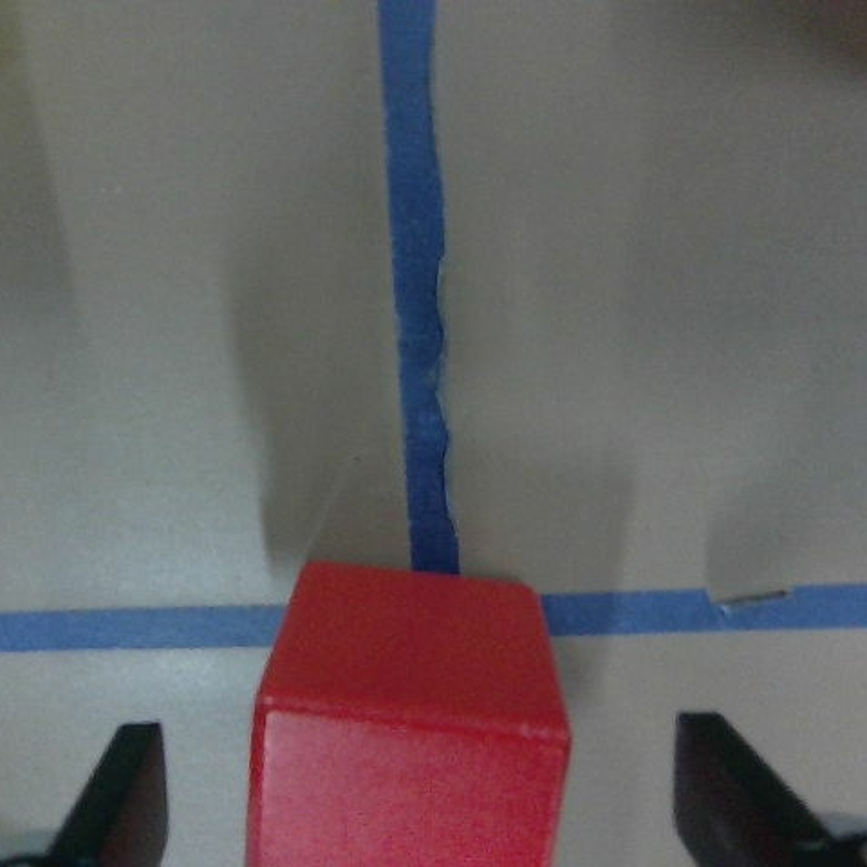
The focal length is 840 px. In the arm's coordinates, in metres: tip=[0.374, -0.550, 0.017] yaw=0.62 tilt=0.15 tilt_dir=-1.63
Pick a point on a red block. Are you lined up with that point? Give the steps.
Red block: pixel (414, 723)
Spot straight below the gripper: (414, 737)
Offset right in the picture: about 0.001 m
Offset up in the picture: about 0.020 m
Picture right, in the arm's axes = (cos(yaw), sin(yaw)) = (cos(0.62), sin(0.62)) = (0.814, 0.581)
Picture up, in the arm's axes = (-sin(yaw), cos(yaw)) = (-0.581, 0.814)
Move = offset right * picture right + offset up * picture up = 0.001 * (0.814, 0.581) + 0.020 * (-0.581, 0.814) = (-0.011, 0.017) m
Target = tip + move = (0.374, -0.550) + (-0.011, 0.017) = (0.363, -0.533) m
Distance to move = sqrt((-0.011)^2 + 0.017^2) = 0.02025 m
Lined up (within 0.02 m)? 0.02025 >= 0.02, so no
